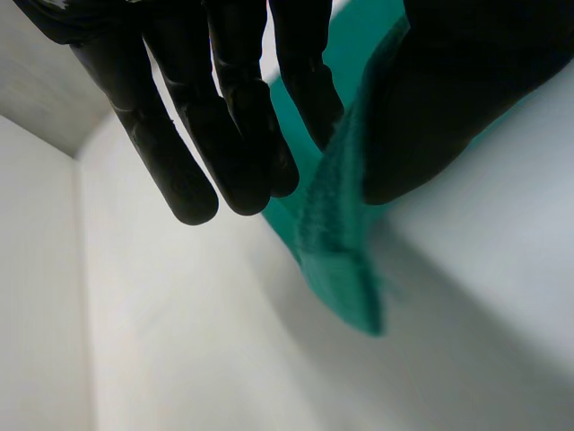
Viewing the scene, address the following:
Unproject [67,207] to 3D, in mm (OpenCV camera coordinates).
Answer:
(-356, -17, 564)

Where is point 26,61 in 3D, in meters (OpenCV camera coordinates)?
(-0.453, -0.272, 0.605)

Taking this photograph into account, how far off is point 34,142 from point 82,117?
0.318ft

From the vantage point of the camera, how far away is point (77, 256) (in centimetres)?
49.7

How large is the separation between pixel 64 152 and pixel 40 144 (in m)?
0.05

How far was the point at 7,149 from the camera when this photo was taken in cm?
56.1

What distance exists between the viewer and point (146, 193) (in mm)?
490

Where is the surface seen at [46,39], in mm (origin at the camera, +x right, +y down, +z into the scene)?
(-416, -309, 601)

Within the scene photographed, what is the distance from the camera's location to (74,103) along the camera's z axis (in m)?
0.67

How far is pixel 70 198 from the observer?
590mm

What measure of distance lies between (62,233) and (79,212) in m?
0.07

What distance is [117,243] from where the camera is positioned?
46.4 cm

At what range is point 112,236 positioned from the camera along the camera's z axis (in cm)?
48.1

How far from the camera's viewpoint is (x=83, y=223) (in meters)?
0.55

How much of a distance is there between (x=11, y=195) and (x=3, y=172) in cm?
5.1

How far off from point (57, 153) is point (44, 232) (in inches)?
10.56

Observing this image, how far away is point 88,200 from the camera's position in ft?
1.90
